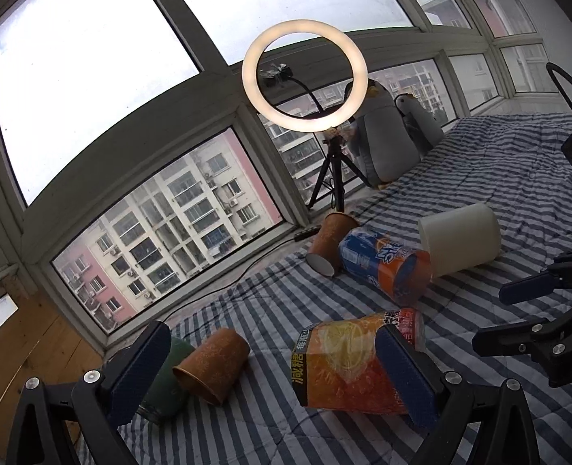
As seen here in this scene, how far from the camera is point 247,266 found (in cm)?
58.6

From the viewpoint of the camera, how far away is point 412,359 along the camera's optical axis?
0.245 ft

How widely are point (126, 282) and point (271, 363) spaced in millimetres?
506

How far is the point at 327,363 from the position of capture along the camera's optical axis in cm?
15.7

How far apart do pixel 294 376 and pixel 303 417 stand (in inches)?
2.76

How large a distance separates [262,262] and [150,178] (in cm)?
34.3

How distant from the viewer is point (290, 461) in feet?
0.485

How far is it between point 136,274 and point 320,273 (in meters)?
0.486

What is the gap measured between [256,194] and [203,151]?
174mm

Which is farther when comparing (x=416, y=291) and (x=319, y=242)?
(x=319, y=242)

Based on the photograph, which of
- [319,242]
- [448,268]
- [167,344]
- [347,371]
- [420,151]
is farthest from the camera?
[420,151]

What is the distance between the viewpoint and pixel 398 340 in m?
0.089

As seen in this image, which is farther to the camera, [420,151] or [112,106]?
[420,151]

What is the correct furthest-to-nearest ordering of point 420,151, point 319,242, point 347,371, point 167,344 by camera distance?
point 420,151, point 319,242, point 347,371, point 167,344

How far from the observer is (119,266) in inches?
21.55

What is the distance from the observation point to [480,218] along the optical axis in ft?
0.706

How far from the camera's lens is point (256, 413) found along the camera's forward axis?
8.29 inches

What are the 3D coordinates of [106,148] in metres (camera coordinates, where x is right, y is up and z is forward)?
(-0.396, 0.196, 0.430)

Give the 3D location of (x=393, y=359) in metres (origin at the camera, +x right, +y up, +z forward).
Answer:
(0.046, -0.052, 0.087)

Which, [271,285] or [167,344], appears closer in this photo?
[167,344]

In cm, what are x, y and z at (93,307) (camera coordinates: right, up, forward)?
(-55.1, -20.8, 53.4)

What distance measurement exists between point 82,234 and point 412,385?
71.6cm

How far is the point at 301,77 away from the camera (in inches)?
20.43
